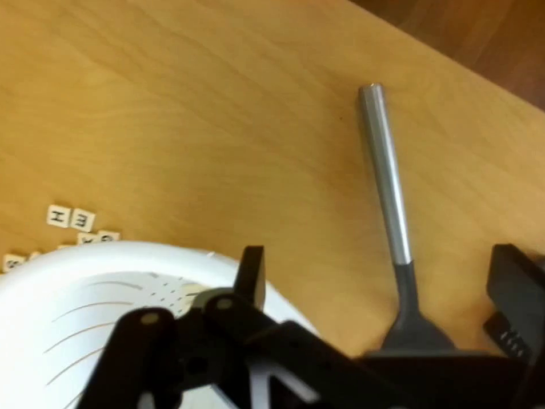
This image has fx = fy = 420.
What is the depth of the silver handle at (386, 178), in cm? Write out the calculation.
Actual size ≈ 16.3 cm
Opposite edges: (368, 84), (403, 264)
Size in pixels = sqrt((403 - 368)^2 + (264 - 84)^2) = 183 px
Depth = focal length * actual size / size in pixels = 420 * 16.3 / 183 = 37.4 cm
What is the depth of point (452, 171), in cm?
37.7
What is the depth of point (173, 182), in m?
0.390
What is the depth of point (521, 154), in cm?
37.2
